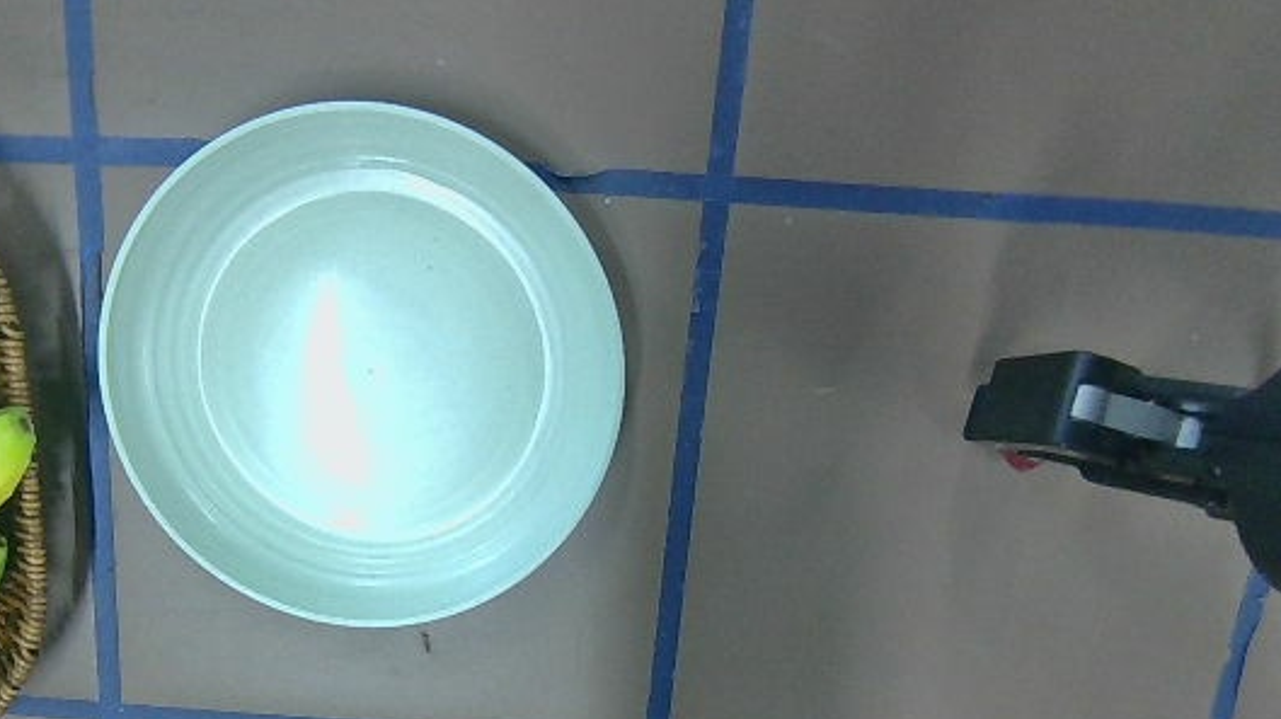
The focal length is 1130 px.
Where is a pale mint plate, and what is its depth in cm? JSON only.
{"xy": [362, 344], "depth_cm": 44.0}
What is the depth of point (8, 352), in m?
0.414
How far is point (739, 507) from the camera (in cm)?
46.1
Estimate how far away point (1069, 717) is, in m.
0.486
